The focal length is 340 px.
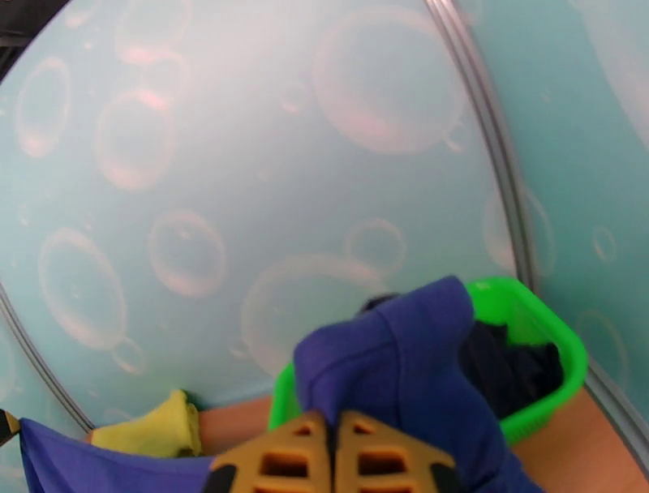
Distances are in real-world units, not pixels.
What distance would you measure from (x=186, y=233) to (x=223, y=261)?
81 millimetres

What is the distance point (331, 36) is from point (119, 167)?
0.42 m

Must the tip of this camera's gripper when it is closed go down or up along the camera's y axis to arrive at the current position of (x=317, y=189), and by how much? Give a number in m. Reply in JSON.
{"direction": "up", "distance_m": 0.150}

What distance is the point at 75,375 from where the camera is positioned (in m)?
0.66

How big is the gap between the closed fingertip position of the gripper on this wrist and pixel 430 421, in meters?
0.03

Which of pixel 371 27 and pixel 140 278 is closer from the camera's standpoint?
pixel 371 27

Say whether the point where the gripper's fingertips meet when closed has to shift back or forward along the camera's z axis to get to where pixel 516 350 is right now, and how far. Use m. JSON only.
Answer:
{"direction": "forward", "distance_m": 0.286}

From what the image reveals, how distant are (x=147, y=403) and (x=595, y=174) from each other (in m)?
0.95

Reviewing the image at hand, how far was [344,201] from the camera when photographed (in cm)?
52.3

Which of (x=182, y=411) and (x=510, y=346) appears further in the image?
(x=182, y=411)

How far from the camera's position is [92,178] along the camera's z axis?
1.628 ft

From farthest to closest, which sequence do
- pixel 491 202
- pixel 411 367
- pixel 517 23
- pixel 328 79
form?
pixel 491 202 > pixel 328 79 > pixel 517 23 > pixel 411 367

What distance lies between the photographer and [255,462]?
0.06 meters

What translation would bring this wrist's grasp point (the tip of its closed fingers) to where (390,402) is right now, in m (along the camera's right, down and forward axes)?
(0.015, -0.003, 0.008)

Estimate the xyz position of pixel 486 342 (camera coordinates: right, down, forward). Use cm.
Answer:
(20.1, 11.4, 40.7)

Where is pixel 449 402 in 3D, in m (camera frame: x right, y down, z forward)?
(0.040, 0.051, 0.106)

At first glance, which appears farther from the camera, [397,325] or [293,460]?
[397,325]

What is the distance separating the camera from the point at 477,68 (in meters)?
0.42

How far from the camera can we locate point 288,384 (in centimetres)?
46.1

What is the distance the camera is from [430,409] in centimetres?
10.3

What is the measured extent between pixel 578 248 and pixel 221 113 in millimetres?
560

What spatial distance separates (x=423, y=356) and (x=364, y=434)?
35mm

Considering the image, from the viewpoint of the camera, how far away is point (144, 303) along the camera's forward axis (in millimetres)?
580

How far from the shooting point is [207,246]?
0.54m

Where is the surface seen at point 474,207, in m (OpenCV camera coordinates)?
(0.234, -0.079, 0.528)

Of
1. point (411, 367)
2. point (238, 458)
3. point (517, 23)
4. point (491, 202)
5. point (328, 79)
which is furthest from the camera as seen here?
point (491, 202)

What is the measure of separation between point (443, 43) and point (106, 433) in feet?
3.41
